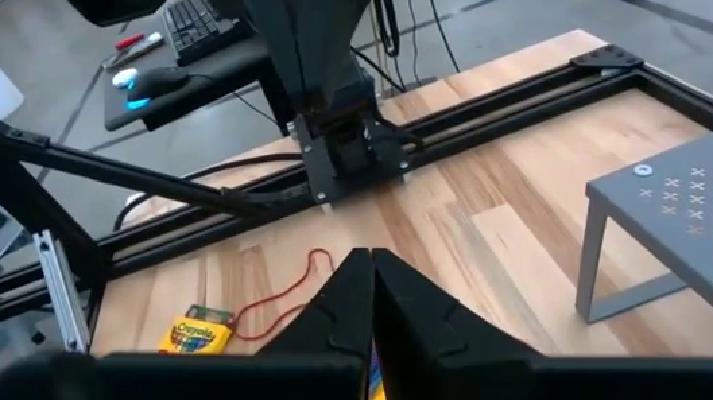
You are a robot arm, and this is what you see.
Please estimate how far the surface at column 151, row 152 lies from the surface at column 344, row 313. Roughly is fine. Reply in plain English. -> A string stretched from the surface at column 151, row 152 to the surface at column 344, row 313 would measure 260 cm.
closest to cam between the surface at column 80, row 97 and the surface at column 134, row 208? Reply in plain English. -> Of the two, the surface at column 80, row 97 and the surface at column 134, row 208, the one nearest the camera is the surface at column 134, row 208.
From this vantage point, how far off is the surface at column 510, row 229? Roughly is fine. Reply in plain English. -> In this image, the depth of the surface at column 510, row 229 is roughly 46 cm.
